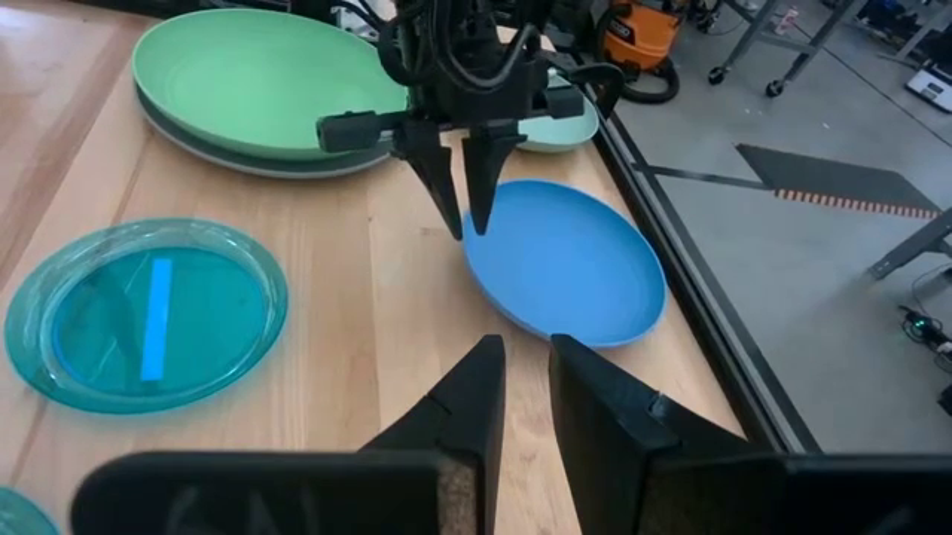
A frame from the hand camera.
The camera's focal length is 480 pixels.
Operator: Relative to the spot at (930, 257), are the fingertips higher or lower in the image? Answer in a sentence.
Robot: The fingertips are lower in the image.
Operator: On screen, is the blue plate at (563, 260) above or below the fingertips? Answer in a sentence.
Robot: The blue plate at (563, 260) appears above the fingertips in the photo.
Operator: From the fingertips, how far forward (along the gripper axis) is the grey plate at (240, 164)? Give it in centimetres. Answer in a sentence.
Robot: The remaining forward travel before the fingers are even with the grey plate at (240, 164) is 31.3cm.
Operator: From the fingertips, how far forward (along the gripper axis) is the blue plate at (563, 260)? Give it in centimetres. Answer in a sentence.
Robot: The remaining forward travel before the fingers are even with the blue plate at (563, 260) is 34.1cm.
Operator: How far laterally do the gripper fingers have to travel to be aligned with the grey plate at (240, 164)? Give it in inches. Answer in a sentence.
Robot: I need to move sideways to line up with the grey plate at (240, 164), and the move is 8.4in to the left.
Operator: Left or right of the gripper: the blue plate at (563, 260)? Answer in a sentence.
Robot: From the hand's current position, the blue plate at (563, 260) is to the right.
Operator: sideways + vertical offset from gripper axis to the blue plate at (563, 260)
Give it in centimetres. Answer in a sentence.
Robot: To center the blue plate at (563, 260) on the tool axis, the gripper moves 7.0cm to the right and 9.9cm down.
